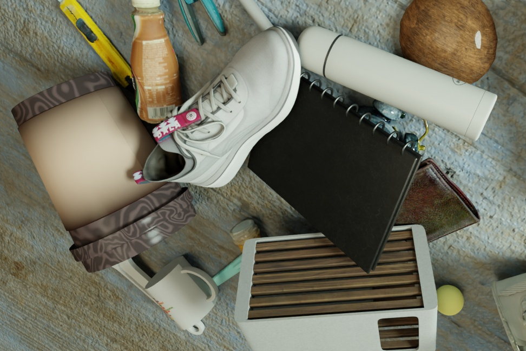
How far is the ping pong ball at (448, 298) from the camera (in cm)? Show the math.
Edge pixels: (450, 284), (450, 316)
Physical size parallel to the image plane ~ 4.3 cm
Apparent size = 316 - 284 = 32 px
Focal length ~ 500 px
Depth = focal length * physical size / apparent size = 500 * 4.3 / 32 = 67.2 cm
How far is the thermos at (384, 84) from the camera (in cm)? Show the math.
Edge pixels: (298, 43), (487, 120)
Physical size parallel to the image plane ~ 22.4 cm
Apparent size = sqrt((487 - 298)**2 + (120 - 43)**2) = 204 px
Depth = focal length * physical size / apparent size = 500 * 22.4 / 204 = 54.9 cm
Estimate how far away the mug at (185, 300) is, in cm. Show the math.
Edge pixels: (151, 278), (203, 332)
Physical size parallel to the image plane ~ 11.9 cm
Apparent size = sqrt((203 - 151)**2 + (332 - 278)**2) = 75 px
Depth = focal length * physical size / apparent size = 500 * 11.9 / 75 = 79.3 cm
